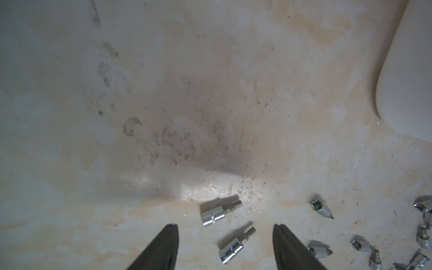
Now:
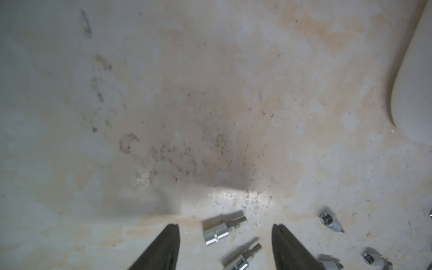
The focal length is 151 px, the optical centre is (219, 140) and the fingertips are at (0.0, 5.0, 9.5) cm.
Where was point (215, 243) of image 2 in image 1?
[212, 224]
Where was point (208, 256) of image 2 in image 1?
[205, 239]
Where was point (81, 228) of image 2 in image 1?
[85, 208]
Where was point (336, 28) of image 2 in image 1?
[325, 25]
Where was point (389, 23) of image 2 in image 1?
[374, 22]
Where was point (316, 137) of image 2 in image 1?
[307, 126]
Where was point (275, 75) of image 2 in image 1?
[269, 66]
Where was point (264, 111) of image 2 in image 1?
[259, 100]
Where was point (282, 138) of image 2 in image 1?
[275, 126]
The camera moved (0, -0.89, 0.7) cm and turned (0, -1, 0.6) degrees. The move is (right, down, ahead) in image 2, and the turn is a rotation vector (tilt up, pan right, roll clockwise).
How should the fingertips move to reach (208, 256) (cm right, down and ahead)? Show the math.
In image 1: (205, 239)
Lens distortion: small
Corrected for the turn = (205, 239) rotated by (0, 1, -0.6) degrees = (209, 239)
Disparity in y = 239 - 256 = -17 px
Pixels from centre = 239 - 140 = 99 px
Depth = (focal length · move down - pixels from centre · move ahead) / disparity = (151 · (-0.89) - 99 · 0.7) / (-17) = (-134.39 - 69.3) / (-17) = -203.69 / (-17) = 12.0 cm
Right of the camera ≈ -0.8 cm
Down from the camera ≈ 8.7 cm
From the fingertips = (right, down, depth) - fingertips = (-0.8, 8.7, 12.0) - (0.0, 5.0, 9.5) = (-0.8, 3.7, 2.5) cm
If I closed now, would that point be between the fingertips? no
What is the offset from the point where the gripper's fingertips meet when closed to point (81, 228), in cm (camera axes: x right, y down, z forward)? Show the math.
In image 1: (85, 208)
Lens distortion: small
Corrected for the turn = (85, 208) rotated by (0, 1, -0.6) degrees = (90, 208)
Disparity in y = 208 - 228 = -20 px
Pixels from centre = 208 - 140 = 68 px
Depth = (focal length · move down - pixels from centre · move ahead) / disparity = (151 · (-0.89) - 68 · 0.7) / (-20) = (-134.39 - 47.6) / (-20) = -181.99 / (-20) = 9.1 cm
Right of the camera ≈ -8.4 cm
Down from the camera ≈ 5.0 cm
From the fingertips = (right, down, depth) - fingertips = (-8.4, 5.0, 9.1) - (0.0, 5.0, 9.5) = (-8.4, 0.0, -0.4) cm
If I closed now, would that point be between the fingertips? no
